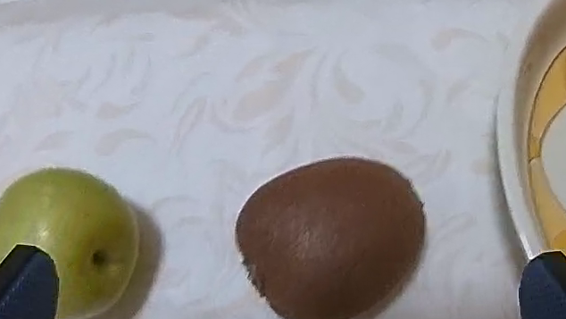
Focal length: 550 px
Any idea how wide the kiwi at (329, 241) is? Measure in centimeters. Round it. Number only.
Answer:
6
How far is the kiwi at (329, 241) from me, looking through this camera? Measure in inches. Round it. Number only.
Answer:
6
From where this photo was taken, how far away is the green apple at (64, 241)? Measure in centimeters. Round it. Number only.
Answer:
16
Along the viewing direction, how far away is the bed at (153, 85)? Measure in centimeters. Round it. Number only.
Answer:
24
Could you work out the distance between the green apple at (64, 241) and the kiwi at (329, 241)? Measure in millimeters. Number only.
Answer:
83
